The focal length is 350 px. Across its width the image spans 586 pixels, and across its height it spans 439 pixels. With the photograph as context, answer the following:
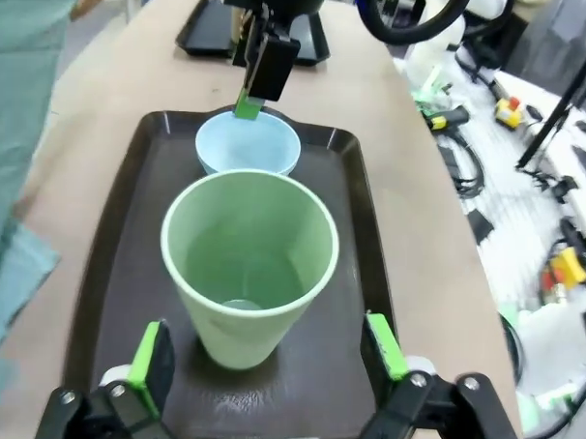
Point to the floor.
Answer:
(531, 180)

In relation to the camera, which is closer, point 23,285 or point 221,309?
point 221,309

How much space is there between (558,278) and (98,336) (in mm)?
764

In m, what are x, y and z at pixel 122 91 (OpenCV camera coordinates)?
(-0.269, -0.203, 0.485)

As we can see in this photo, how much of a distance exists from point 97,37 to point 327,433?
3.09 meters

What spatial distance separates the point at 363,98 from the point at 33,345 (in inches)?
23.18

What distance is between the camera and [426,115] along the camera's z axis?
782 millimetres

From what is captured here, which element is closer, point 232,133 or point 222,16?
point 232,133

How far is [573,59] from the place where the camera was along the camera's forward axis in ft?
8.19

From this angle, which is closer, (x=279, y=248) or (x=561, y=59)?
(x=279, y=248)

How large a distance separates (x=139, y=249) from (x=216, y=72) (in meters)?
0.36

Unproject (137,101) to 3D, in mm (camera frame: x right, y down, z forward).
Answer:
(-234, -180, 474)

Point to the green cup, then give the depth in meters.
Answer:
[249, 268], 0.265 meters

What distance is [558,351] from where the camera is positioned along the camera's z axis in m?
0.37

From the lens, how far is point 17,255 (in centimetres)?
29.5

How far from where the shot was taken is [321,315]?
0.32 meters

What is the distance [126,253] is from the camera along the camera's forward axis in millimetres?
323

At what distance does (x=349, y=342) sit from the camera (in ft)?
1.02

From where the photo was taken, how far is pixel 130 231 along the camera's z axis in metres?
0.34
